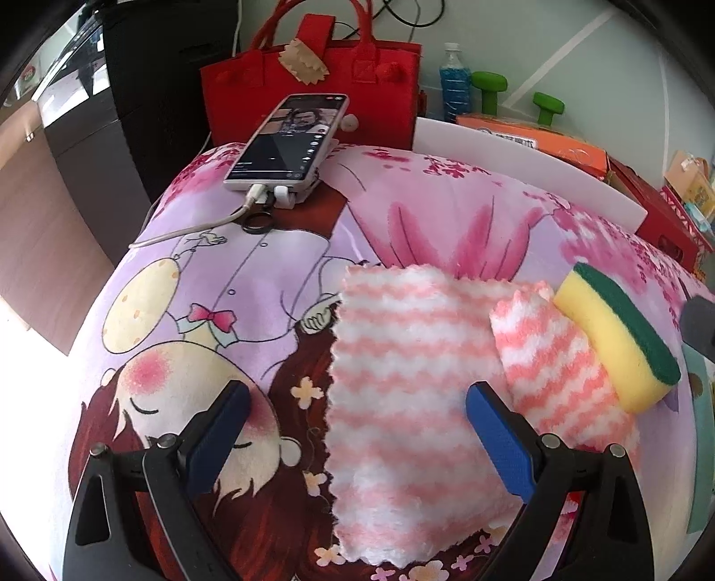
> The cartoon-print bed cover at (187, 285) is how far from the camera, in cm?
About 13.0 centimeters from the camera.
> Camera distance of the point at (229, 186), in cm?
18.9 centimeters from the camera.
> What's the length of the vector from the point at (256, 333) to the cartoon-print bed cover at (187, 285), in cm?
Looks like 5.1 centimeters.
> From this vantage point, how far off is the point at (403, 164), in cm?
That's 24.5 centimeters.
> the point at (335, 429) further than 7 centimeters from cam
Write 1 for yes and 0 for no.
1
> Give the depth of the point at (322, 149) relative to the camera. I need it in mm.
201 millimeters.
